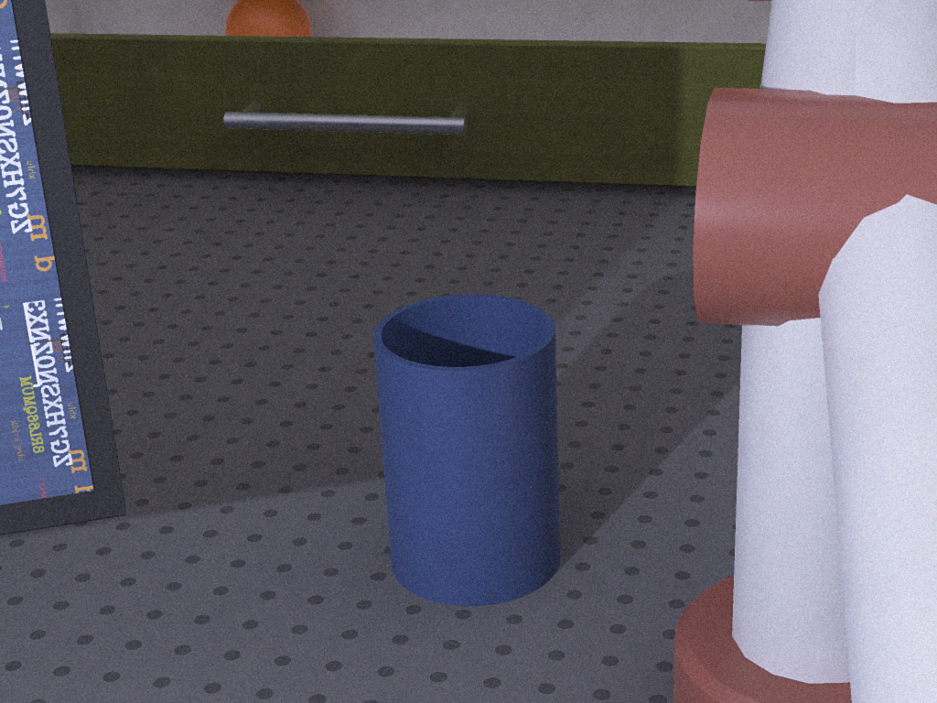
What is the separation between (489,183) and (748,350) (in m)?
0.60

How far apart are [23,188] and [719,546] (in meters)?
0.33

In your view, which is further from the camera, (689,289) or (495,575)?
(689,289)

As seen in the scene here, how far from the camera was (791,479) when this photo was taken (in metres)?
0.49

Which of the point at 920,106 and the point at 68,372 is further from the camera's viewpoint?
the point at 68,372

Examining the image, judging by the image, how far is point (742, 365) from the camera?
498mm

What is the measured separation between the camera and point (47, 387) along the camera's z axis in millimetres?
499

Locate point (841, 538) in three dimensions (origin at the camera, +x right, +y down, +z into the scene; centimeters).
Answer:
(9.6, 4.8, 40.9)

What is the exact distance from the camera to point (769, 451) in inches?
19.39

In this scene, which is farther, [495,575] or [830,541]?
[495,575]

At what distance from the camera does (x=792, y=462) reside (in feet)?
1.60

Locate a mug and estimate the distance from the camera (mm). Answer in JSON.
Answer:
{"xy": [469, 447], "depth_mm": 596}

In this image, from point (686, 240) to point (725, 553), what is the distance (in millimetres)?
348

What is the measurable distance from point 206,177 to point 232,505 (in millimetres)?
457

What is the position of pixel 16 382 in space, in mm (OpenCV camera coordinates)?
(-141, 10, 496)

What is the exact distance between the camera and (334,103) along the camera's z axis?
106.2 cm

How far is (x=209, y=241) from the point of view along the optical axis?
1000 millimetres

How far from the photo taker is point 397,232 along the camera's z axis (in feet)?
3.28
